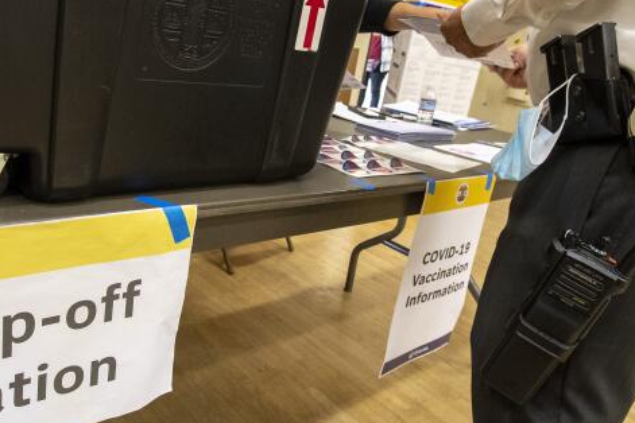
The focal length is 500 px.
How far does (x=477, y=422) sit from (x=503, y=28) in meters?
0.60

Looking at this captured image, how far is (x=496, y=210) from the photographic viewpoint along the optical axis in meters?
3.85

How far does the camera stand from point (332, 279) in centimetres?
215

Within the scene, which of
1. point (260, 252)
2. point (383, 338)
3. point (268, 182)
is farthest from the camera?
point (260, 252)

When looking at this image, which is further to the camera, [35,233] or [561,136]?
[561,136]

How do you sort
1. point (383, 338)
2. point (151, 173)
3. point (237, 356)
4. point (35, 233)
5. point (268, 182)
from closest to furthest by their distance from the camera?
point (35, 233) → point (151, 173) → point (268, 182) → point (237, 356) → point (383, 338)

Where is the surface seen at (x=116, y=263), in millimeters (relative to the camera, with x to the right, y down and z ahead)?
(-216, 55, 513)

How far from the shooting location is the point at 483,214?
1.16 metres

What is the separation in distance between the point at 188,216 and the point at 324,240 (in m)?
2.00

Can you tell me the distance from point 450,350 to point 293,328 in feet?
1.78

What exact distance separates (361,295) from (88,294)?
164 centimetres

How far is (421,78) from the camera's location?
2215mm

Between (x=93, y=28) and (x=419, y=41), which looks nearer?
(x=93, y=28)

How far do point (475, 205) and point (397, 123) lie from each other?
0.43 meters

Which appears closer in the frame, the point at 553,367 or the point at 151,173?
the point at 151,173

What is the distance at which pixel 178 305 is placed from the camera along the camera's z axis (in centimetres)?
61

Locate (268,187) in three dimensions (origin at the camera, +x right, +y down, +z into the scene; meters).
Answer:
(-0.07, -0.03, 0.69)

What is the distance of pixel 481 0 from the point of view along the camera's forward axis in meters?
0.77

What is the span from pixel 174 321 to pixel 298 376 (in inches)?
37.1

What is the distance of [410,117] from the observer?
5.51ft

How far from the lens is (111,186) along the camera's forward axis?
1.76 ft

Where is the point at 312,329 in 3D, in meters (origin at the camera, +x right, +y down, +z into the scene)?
(-0.03, 0.39, 1.75)

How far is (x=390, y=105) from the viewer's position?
5.98 feet
